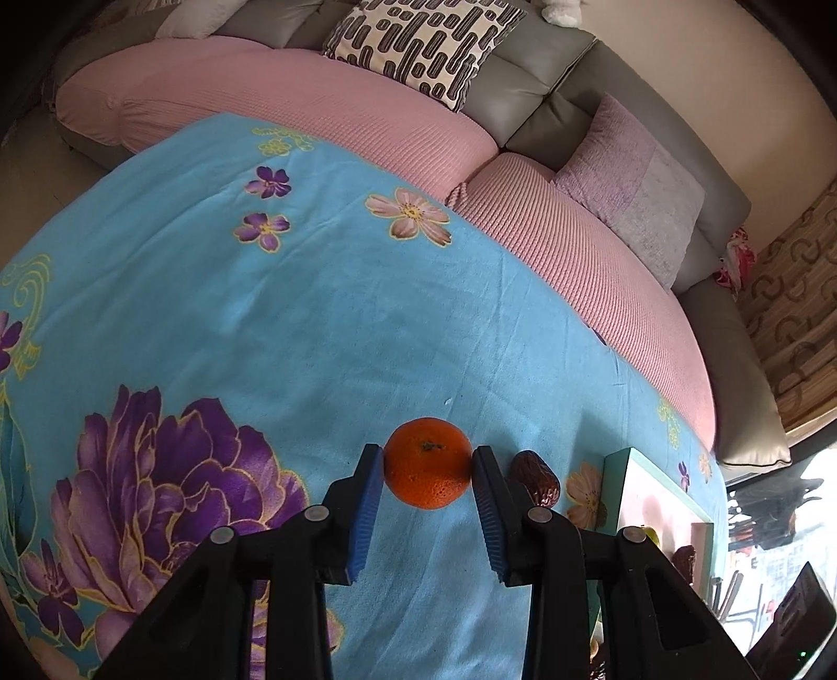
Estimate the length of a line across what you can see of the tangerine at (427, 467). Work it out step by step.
True size ≈ 3.7 cm
Edges: (427, 417), (427, 509)
Apparent size = 509 - 417 = 92 px
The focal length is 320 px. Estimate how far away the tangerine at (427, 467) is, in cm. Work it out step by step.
Depth = focal length × true size / apparent size = 320 × 3.7 / 92 = 12.9 cm
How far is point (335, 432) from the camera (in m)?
0.172
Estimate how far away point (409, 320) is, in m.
0.229
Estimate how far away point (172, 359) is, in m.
0.139
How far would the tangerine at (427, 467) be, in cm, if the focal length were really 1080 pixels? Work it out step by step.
Depth = focal length × true size / apparent size = 1080 × 3.7 / 92 = 43.4 cm
